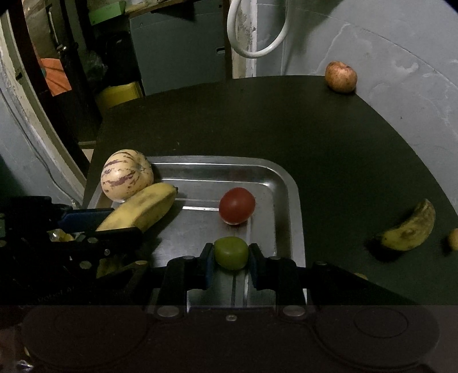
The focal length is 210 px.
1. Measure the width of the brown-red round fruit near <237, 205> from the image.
approximately 3.2 cm
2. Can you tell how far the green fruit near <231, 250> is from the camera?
approximately 13.9 cm
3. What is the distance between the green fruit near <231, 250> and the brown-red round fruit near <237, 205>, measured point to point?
approximately 4.4 cm
